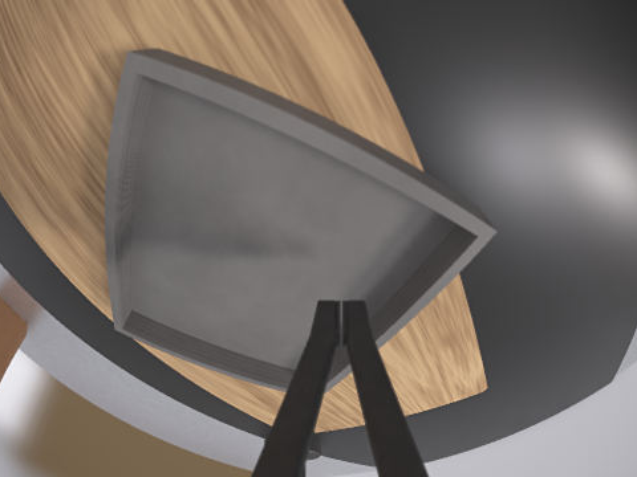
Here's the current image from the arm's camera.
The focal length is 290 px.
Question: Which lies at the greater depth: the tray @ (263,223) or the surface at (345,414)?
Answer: surface at (345,414)

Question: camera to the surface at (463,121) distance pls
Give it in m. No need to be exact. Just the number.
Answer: 0.11

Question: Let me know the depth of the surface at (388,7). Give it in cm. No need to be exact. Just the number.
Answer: 9

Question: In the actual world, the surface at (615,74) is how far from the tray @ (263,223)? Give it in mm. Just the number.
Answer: 208

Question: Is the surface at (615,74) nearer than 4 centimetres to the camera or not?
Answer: no

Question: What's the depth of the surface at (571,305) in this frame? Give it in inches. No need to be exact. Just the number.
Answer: 7

